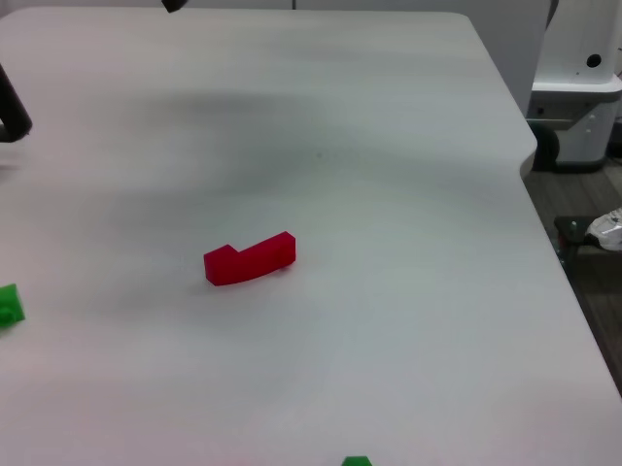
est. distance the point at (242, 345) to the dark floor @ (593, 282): 56.0 inches
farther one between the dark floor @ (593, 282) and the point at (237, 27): the dark floor @ (593, 282)
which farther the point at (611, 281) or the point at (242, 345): the point at (611, 281)
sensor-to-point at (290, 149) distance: 17.3 inches
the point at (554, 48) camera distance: 69.8 inches
